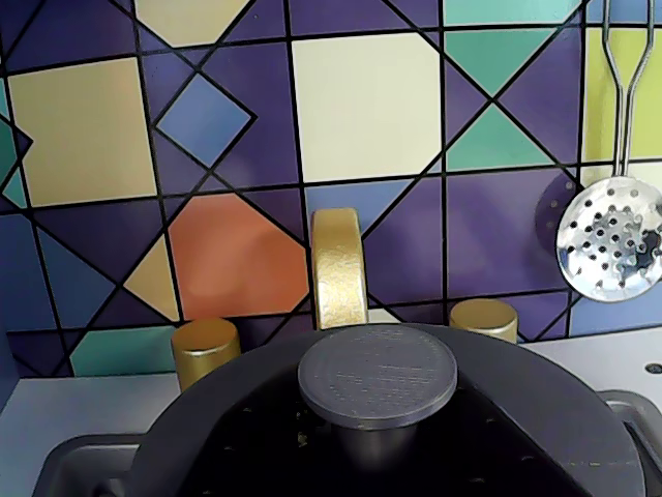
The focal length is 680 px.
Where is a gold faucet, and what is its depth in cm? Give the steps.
Position in the image: (339, 267)
Endpoints: (312, 270), (364, 265)
Size in the image = sqrt((364 - 312)^2 + (270 - 265)^2) = 52 px
Physical size ≈ 1.8 cm
Depth = focal length * physical size / size in the image = 680 * 1.8 / 52 = 23.5 cm
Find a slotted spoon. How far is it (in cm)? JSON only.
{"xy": [610, 237], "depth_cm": 29.7}
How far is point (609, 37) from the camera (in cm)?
27.4
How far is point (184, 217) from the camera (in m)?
0.29
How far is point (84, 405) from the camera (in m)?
0.30
